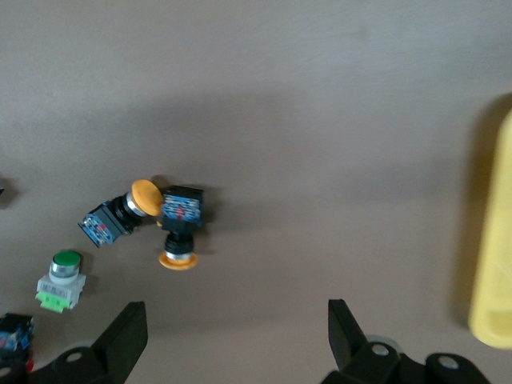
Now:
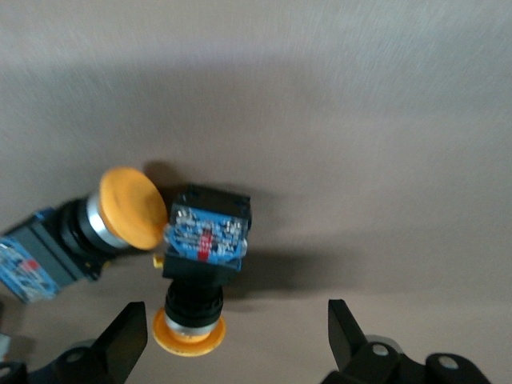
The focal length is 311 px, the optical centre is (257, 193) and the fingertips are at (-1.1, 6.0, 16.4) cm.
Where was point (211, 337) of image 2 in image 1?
[189, 260]
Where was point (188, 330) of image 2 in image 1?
[176, 256]
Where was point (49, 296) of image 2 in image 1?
[109, 243]
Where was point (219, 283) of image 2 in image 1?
[189, 231]
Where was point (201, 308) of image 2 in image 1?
[181, 244]
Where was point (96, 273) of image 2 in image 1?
[131, 230]
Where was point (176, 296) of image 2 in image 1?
[169, 239]
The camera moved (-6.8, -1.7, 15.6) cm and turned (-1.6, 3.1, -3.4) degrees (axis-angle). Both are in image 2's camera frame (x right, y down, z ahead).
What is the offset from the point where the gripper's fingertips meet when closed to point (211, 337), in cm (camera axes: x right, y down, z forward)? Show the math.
In image 1: (189, 260)
Lens distortion: small
With the camera's turn undone = (189, 260) rotated by (1.6, -3.1, 3.4) degrees = (168, 247)
Parallax in y = 247 − 337 = -90 px
Pixels from centre = 247 − 193 = 54 px
Depth = (focal length × move down − pixels from centre × move ahead) / parallax = (311 × (-1.7) − 54 × 15.6) / (-90) = (-528.7 − 842.4) / (-90) = -1371.1 / (-90) = 15.2 cm
Right of the camera = (x − centre x) × depth / focal length = (211 − 257) × 15.2 / 311 = -2.2 cm
Down from the camera = (y − centre y) × depth / focal length = (337 − 193) × 15.2 / 311 = 7.0 cm
Offset = (right, down, depth) − fingertips = (-2.2, 7.0, 15.2) − (-1.1, 6.0, 16.4) = (-1.1, 1.0, -1.2) cm
Between the fingers? yes
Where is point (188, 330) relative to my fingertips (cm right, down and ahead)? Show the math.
In image 1: (176, 256)
Lens distortion: small
With the camera's turn undone = (176, 256) rotated by (1.6, -3.1, 3.4) degrees = (155, 242)
Parallax in y = 242 − 330 = -88 px
Pixels from centre = 242 − 193 = 49 px
Depth = (focal length × move down − pixels from centre × move ahead) / parallax = (311 × (-1.7) − 49 × 15.6) / (-88) = (-528.7 − 764.4) / (-88) = -1293.1 / (-88) = 14.7 cm
Right of the camera = (x − centre x) × depth / focal length = (188 − 257) × 14.7 / 311 = -3.3 cm
Down from the camera = (y − centre y) × depth / focal length = (330 − 193) × 14.7 / 311 = 6.5 cm
Offset = (right, down, depth) − fingertips = (-3.3, 6.5, 14.7) − (-1.1, 6.0, 16.4) = (-2.2, 0.5, -1.7) cm
Between the fingers? maybe
